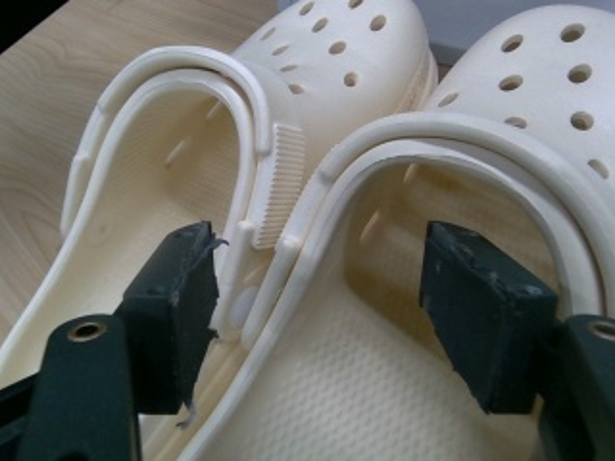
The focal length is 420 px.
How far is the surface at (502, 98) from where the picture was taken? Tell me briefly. About 13.9 centimeters.
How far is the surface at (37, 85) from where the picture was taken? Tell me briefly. About 34.1 centimeters.
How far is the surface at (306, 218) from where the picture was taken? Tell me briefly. About 12.2 centimeters.
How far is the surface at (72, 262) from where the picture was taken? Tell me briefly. About 15.5 centimeters.
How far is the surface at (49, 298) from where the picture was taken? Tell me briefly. About 14.9 centimeters.
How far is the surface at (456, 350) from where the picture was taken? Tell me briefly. About 8.4 centimeters.
